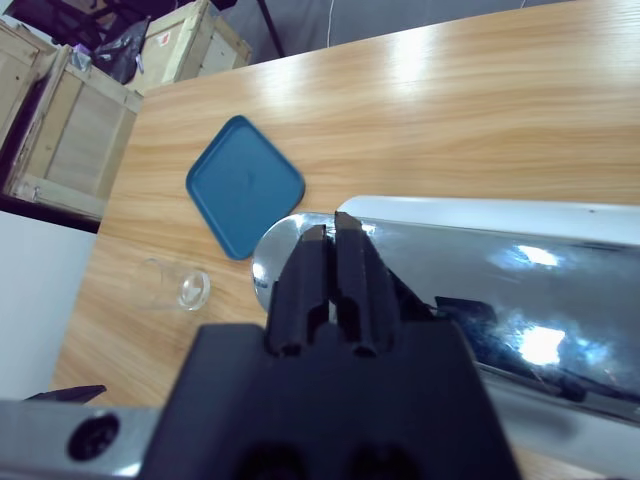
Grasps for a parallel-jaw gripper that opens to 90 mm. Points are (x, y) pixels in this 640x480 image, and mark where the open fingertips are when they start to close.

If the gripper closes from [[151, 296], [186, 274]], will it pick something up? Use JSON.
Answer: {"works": false, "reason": "too_narrow"}

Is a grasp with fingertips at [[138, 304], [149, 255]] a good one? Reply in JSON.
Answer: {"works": false, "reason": "misses"}

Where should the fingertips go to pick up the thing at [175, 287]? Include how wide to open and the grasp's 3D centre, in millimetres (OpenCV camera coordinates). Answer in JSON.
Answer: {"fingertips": [[163, 314], [175, 258]], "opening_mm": 90, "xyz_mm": [-250, 51, 467]}

